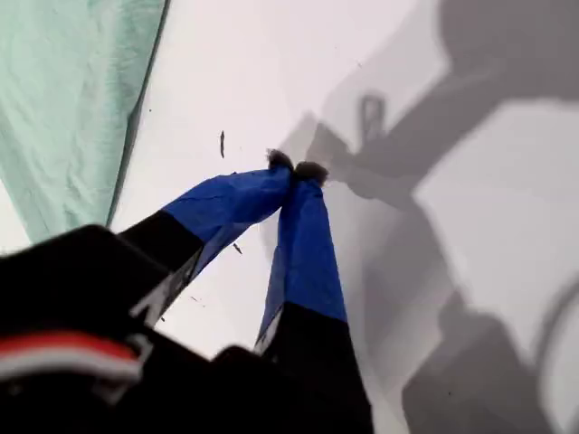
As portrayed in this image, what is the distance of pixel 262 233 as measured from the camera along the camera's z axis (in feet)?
0.855

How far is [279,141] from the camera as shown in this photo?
23.8cm

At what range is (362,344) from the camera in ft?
0.774

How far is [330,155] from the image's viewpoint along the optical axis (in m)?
0.221

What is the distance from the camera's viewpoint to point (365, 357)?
0.237m

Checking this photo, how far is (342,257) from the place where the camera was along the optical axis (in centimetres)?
23.1
